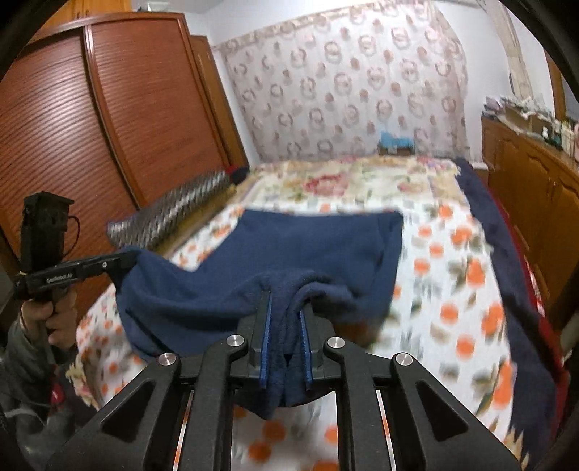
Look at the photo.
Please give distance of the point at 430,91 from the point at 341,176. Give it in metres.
approximately 1.29 metres
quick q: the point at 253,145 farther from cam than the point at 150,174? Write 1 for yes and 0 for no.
1
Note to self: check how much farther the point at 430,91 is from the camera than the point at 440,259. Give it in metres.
approximately 1.03 metres
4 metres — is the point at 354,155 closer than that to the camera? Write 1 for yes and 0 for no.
1
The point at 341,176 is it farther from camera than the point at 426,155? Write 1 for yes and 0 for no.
0
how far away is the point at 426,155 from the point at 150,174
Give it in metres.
approximately 2.13 metres
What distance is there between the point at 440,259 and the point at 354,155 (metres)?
approximately 2.00 metres
